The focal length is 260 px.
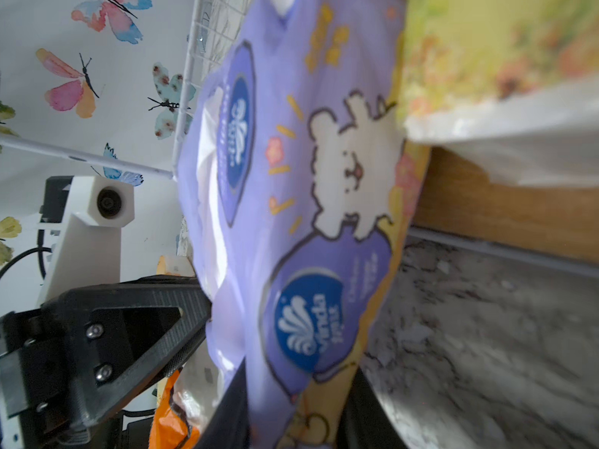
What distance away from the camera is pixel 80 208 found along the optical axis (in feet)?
0.482

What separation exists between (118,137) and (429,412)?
0.660 metres

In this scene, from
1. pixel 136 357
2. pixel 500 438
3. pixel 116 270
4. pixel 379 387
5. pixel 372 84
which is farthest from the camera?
pixel 116 270

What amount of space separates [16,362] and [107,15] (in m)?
0.631

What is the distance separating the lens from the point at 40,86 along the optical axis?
1.493 ft

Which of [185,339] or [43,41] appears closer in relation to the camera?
[185,339]

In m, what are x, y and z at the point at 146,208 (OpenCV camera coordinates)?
(-0.353, -0.035, 0.577)

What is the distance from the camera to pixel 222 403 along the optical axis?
0.233 ft

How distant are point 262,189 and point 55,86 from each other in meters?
0.654

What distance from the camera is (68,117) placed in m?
0.484

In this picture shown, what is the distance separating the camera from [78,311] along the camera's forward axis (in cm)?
12.1

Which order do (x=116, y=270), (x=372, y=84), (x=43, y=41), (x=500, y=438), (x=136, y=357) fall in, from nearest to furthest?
(x=372, y=84), (x=500, y=438), (x=136, y=357), (x=116, y=270), (x=43, y=41)

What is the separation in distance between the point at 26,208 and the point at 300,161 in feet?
2.196

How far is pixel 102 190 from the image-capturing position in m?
0.157

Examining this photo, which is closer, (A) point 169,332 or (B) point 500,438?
(B) point 500,438

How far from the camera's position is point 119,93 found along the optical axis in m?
0.519

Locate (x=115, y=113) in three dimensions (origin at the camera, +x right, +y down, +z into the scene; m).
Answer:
(-0.387, -0.218, 0.522)

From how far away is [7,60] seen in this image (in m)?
0.428

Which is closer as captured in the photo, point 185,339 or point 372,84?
point 372,84

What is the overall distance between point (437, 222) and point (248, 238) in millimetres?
65

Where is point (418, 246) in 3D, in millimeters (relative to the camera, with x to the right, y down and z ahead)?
(49, 8, 106)

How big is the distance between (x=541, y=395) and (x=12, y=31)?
0.757m

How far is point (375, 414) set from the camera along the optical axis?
68 mm
